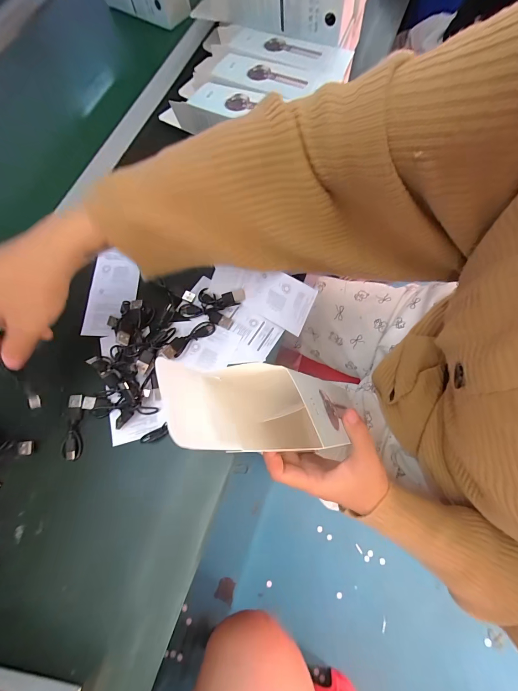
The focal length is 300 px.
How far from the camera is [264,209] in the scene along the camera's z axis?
25.1cm

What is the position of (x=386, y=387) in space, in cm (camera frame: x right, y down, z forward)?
(17.1, 5.6, 39.6)

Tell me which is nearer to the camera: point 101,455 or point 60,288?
point 60,288

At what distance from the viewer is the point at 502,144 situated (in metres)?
0.18

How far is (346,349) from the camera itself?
1.636ft

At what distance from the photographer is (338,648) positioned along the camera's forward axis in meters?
0.81

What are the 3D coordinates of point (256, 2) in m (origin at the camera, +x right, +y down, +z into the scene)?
(-0.003, -0.440, 0.380)

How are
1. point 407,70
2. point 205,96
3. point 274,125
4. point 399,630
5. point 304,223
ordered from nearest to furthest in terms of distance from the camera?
point 407,70 < point 274,125 < point 304,223 < point 205,96 < point 399,630

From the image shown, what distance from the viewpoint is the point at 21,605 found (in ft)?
0.84

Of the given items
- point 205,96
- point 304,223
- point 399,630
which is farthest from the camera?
point 399,630

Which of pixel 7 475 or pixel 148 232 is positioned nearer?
pixel 148 232

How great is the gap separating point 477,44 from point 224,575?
1.13 meters

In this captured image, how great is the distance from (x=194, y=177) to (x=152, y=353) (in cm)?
17.4

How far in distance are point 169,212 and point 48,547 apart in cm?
31.5

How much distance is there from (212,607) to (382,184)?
109.4 centimetres

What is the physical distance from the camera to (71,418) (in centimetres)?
30.0

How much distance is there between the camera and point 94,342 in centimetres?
33.3

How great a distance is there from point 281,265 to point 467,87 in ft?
0.57

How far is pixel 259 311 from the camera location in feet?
1.11

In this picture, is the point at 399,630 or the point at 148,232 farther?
the point at 399,630

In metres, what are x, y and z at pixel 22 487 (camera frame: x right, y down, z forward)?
(-0.229, 0.137, 0.287)

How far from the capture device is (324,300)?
48.3 cm

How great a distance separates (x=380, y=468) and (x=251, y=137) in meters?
0.30
